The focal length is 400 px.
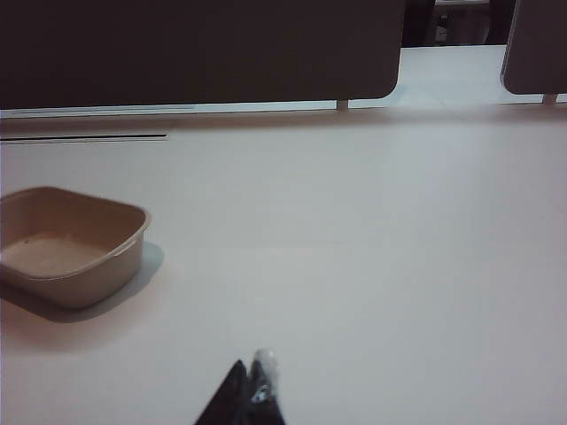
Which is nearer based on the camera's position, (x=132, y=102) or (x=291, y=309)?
(x=291, y=309)

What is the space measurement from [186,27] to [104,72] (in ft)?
0.614

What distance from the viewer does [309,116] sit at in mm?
782

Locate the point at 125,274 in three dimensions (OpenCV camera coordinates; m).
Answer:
(-0.140, 0.054, 0.346)

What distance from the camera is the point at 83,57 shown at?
75.4 cm

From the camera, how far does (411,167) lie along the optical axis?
22.03 inches

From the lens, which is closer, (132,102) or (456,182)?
(456,182)

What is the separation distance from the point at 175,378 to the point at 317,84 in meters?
0.629

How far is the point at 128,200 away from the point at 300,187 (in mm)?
217

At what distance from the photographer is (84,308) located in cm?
33.6

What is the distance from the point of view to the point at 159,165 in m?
0.596

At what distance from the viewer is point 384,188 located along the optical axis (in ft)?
1.668

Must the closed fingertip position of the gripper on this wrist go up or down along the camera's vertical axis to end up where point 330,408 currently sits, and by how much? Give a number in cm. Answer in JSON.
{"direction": "down", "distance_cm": 8.5}

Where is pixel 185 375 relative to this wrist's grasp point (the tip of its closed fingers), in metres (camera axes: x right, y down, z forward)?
(-0.061, 0.075, 0.180)

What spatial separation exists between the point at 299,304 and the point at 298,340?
0.038m

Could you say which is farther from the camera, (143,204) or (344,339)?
(143,204)

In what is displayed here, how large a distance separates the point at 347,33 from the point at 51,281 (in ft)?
2.061

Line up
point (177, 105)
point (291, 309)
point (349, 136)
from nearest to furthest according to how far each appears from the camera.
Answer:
point (291, 309)
point (349, 136)
point (177, 105)

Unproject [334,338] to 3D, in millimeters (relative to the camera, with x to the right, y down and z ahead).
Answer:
(34, 95, 299)

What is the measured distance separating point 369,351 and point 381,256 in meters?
0.116

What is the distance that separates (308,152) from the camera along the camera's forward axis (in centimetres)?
62.2

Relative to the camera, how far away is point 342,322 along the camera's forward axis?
313 millimetres

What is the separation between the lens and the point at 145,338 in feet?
1.003

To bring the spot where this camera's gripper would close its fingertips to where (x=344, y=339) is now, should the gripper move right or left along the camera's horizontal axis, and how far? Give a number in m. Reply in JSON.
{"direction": "right", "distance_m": 0.050}

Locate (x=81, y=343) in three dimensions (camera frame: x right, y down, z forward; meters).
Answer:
(-0.155, 0.100, 0.303)

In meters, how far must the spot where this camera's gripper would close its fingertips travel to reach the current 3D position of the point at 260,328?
0.222

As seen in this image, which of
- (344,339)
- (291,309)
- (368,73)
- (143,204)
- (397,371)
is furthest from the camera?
(368,73)
